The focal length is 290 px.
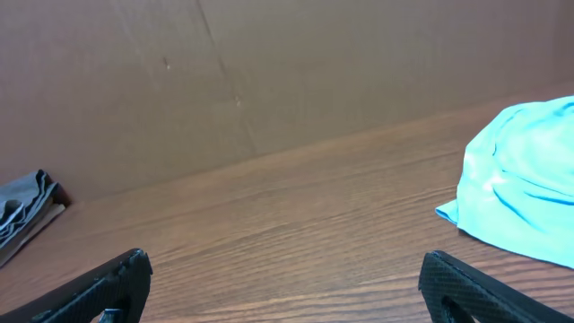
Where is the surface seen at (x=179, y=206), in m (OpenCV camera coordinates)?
(-0.195, 0.087, 0.543)

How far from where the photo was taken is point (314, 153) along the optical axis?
58.1 centimetres

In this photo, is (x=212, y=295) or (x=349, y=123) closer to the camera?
(x=212, y=295)

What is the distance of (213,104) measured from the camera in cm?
58.6

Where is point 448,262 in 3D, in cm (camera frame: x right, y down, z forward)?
(4.7, 2.9, 8.2)

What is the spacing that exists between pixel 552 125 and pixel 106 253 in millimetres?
684

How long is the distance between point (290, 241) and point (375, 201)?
0.129 m

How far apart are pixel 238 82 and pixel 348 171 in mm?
272

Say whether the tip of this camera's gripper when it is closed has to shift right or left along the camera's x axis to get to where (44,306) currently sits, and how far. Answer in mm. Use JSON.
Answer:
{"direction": "left", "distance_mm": 49}

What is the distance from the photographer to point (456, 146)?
461mm

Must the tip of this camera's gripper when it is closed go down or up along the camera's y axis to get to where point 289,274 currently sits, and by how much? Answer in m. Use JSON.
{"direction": "down", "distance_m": 0.094}

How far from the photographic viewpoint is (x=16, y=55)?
0.541 meters

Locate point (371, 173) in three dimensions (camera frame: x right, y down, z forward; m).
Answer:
(0.139, 0.021, 0.462)

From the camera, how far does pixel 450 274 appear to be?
8.0cm

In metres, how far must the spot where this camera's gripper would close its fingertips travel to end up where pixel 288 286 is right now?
0.242

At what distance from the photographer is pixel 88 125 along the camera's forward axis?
0.606 m

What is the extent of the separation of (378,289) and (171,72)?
1.662ft

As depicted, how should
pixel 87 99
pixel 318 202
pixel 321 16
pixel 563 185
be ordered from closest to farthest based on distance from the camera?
pixel 563 185 → pixel 318 202 → pixel 321 16 → pixel 87 99

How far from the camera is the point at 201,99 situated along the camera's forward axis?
581mm

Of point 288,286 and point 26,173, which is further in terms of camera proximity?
point 26,173

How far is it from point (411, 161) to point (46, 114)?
2.339 ft

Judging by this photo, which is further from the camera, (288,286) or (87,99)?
(87,99)

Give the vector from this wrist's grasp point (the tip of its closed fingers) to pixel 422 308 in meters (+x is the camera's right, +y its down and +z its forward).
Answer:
(0.121, 0.094, 0.158)

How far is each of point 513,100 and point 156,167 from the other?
736 millimetres

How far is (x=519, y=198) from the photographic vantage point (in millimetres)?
311

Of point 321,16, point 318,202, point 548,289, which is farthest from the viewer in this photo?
point 321,16

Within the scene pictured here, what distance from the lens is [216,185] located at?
0.580 metres
